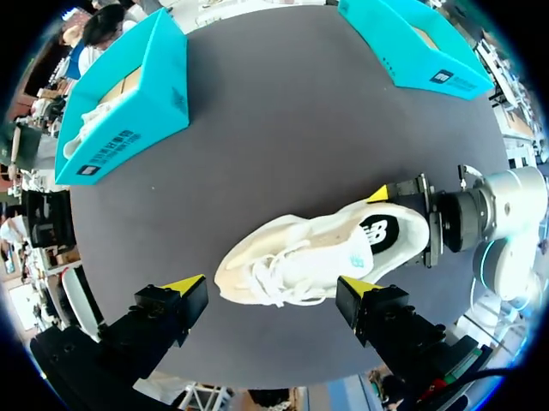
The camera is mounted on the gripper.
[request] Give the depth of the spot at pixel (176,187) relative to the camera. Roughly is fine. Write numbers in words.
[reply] Two hundred eighty-five millimetres
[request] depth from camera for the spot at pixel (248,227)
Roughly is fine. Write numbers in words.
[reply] Two hundred seventy-eight millimetres
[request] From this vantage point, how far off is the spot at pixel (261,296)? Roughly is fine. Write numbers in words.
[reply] Two hundred one millimetres
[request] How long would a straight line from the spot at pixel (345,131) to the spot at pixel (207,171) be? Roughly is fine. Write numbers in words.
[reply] Two hundred thirty-four millimetres
